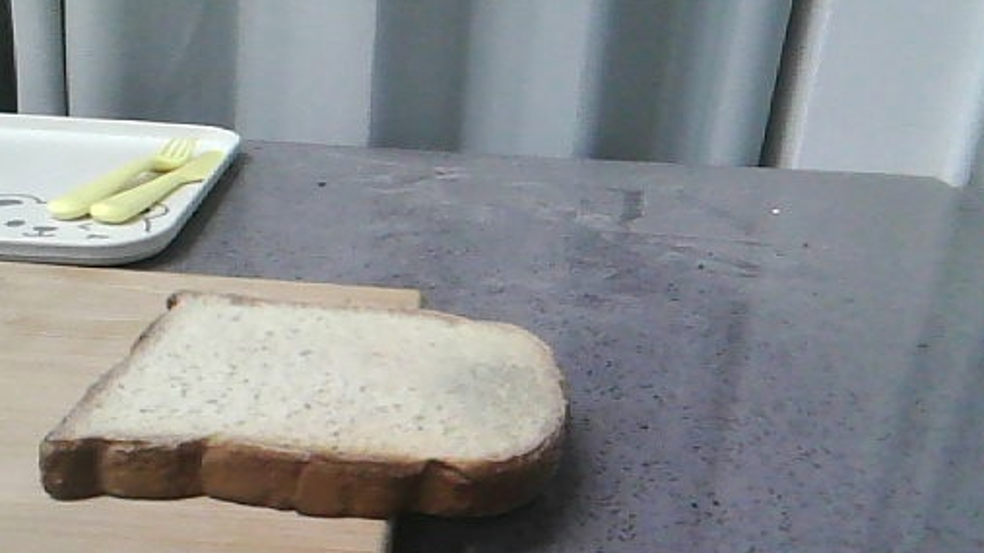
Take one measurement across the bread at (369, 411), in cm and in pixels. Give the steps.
Actual span: about 13.4 cm
Edge pixels: (88, 393), (563, 424)
Span in pixels = sqrt((563 - 88)^2 + (424 - 393)^2) = 476 px
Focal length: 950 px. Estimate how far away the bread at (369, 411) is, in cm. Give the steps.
Depth = focal length * actual span / span in pixels = 950 * 13.4 / 476 = 26.7 cm
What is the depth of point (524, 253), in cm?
51.2
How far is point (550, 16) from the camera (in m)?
0.703
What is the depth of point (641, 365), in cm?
38.7
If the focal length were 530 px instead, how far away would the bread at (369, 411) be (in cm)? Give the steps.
Depth = focal length * actual span / span in pixels = 530 * 13.4 / 476 = 14.9 cm
